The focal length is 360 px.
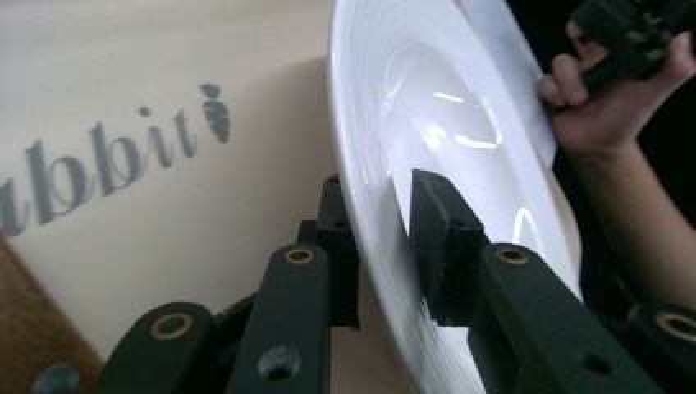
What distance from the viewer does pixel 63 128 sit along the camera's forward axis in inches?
3.32

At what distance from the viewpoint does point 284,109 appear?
13.5 centimetres

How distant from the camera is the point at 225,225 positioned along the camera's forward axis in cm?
10.6

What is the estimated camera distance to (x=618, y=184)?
1.332 ft

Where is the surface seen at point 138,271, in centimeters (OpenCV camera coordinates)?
(-5.1, 1.8, 8.7)

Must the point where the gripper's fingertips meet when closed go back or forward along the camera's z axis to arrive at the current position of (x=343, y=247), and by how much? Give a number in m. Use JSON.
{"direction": "back", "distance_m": 0.034}

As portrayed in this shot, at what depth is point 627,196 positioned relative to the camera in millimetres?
407

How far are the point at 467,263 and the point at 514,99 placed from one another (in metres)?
0.338

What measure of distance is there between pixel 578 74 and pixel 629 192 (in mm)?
152

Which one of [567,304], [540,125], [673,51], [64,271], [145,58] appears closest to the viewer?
[567,304]

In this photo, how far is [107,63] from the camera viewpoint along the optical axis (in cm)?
9.5

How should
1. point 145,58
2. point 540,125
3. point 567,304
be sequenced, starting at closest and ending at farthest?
1. point 567,304
2. point 145,58
3. point 540,125

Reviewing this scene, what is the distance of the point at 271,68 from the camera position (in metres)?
0.137

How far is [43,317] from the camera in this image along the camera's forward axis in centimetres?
6.9

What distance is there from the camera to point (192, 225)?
0.325ft

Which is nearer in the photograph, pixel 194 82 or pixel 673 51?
pixel 194 82

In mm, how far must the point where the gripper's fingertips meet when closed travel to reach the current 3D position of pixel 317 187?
33

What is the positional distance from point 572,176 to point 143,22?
47.8cm

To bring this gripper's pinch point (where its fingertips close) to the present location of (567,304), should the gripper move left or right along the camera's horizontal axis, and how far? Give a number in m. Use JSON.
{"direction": "right", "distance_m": 0.025}

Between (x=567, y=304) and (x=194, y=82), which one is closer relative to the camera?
(x=567, y=304)

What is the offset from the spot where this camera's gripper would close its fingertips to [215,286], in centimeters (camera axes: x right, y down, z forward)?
(-4.7, 2.3, -1.3)

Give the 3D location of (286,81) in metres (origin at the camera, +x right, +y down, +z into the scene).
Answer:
(-0.024, -0.046, 0.140)

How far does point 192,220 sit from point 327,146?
0.210ft

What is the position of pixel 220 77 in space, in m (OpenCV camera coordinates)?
(-0.043, -0.040, 0.119)

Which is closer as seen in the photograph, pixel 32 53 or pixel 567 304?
pixel 567 304

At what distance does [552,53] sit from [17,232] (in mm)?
559
